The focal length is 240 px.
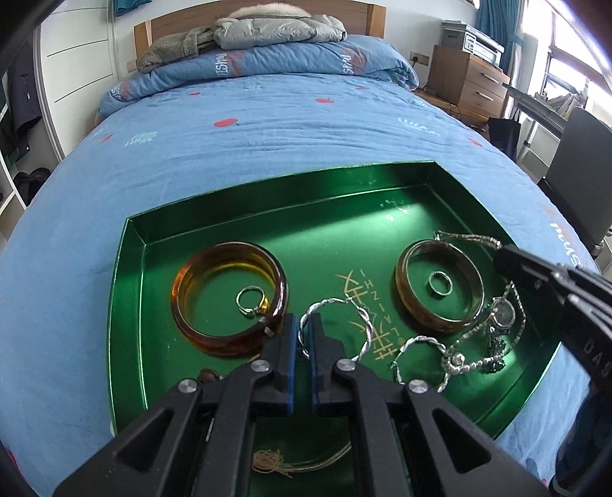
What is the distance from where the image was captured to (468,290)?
0.483 ft

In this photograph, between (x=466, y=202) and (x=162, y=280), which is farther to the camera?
(x=466, y=202)

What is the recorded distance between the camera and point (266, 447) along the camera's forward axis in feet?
0.29

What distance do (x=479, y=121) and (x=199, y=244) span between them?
74.18 inches

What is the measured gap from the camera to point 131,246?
14.1cm

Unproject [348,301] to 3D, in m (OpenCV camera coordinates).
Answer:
(0.029, 0.028, 0.144)

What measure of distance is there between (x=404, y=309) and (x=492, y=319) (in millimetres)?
69

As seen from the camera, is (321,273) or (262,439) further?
(321,273)

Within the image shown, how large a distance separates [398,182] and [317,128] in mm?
181

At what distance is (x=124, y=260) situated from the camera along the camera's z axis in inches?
5.02

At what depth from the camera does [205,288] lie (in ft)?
0.48

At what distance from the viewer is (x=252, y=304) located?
5.55 inches

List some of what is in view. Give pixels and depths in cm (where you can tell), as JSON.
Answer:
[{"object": "thin tan cord", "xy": [268, 461]}, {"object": "amber bangle", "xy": [230, 302]}, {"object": "dark chair", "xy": [581, 176]}, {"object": "loose silver bracelet", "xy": [417, 344]}, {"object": "green metal tray", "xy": [268, 199], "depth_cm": 18.3}, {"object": "small watch", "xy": [503, 315]}]

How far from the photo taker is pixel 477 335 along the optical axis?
127mm

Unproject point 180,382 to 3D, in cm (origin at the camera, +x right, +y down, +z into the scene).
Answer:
(-4.2, 4.3, 6.5)

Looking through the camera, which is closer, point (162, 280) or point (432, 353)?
point (432, 353)

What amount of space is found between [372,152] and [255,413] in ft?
1.03

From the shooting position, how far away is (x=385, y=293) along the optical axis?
5.87 inches
